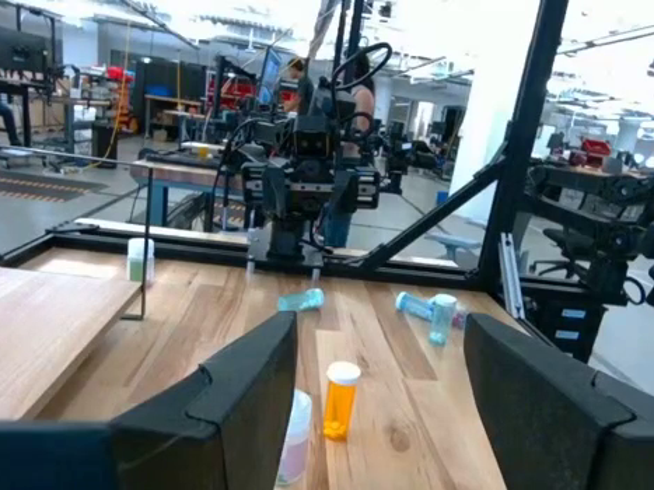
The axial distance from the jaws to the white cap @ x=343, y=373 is 8.5 in.
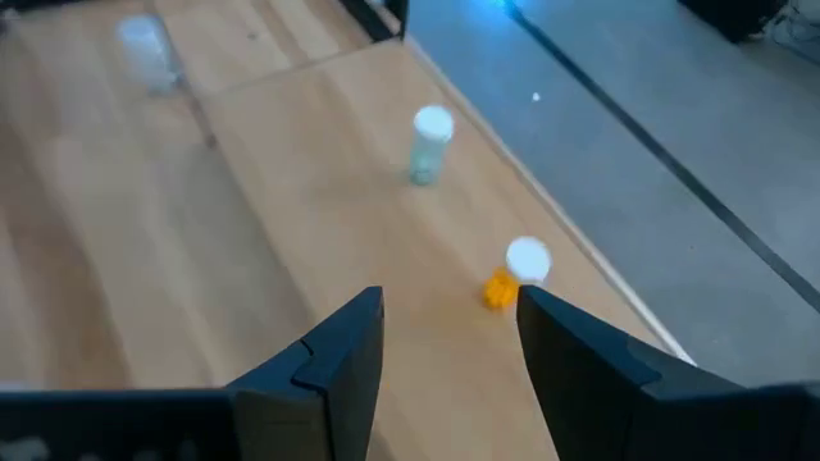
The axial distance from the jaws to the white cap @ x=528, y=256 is 4.8 in.
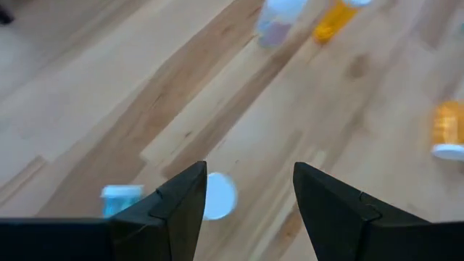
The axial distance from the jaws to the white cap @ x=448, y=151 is 4.8 in.
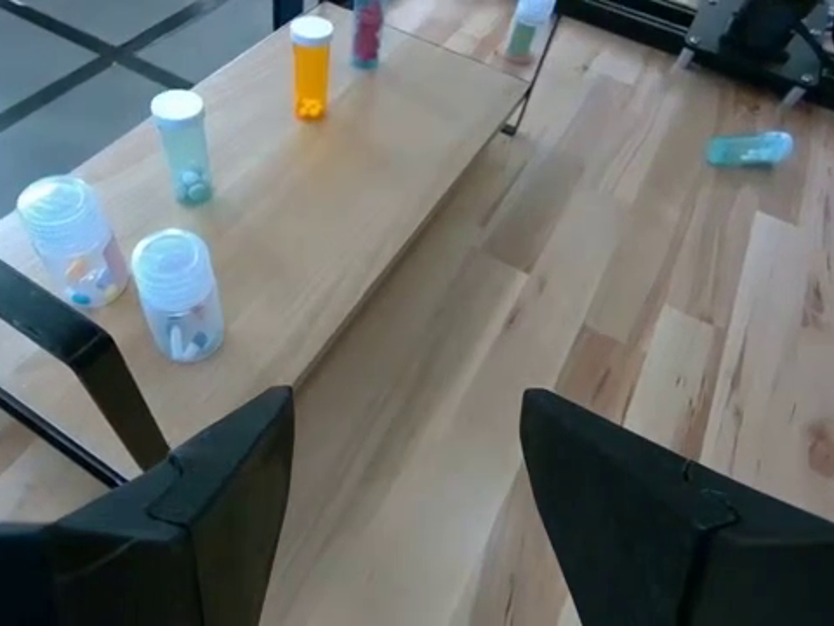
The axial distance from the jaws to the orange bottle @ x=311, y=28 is 11.4 in.
